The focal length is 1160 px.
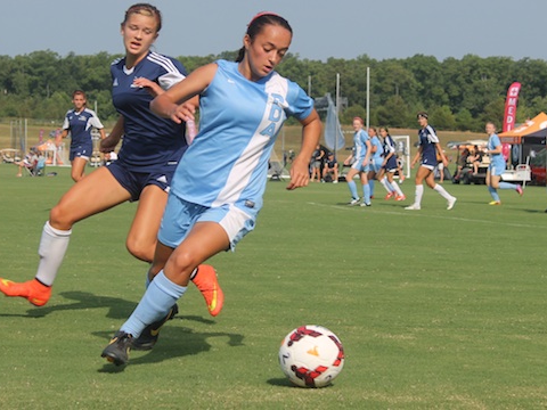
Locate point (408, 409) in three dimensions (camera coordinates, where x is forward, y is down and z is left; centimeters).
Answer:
(564, 99, -66)

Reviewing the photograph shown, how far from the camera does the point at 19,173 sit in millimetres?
53694

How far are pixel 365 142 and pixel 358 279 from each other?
58.4 feet

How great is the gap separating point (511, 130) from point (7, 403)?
56125 mm

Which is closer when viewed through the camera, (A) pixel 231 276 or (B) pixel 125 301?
(B) pixel 125 301

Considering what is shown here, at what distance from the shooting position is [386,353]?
7.30 m

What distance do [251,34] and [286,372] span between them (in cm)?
199

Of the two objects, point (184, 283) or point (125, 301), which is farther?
point (125, 301)

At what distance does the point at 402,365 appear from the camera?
271 inches

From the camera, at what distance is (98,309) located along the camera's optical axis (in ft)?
30.6

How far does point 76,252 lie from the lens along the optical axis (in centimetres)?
1447

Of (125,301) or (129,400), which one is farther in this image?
(125,301)

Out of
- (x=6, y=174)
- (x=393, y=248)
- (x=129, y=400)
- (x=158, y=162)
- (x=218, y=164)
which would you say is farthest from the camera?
(x=6, y=174)

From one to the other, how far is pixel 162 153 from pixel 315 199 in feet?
74.5

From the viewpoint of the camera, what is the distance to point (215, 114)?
266 inches

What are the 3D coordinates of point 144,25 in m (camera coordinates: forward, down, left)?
(8.45, -1.31, 0.95)

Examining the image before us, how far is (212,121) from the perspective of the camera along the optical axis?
22.3 feet

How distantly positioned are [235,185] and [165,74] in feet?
5.96

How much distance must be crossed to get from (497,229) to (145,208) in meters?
12.3

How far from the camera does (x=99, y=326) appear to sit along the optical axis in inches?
329

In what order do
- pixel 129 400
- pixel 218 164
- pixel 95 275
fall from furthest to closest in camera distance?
pixel 95 275, pixel 218 164, pixel 129 400

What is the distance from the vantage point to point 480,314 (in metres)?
9.20

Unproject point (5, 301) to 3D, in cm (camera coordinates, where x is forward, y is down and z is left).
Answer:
(968, 81, 226)
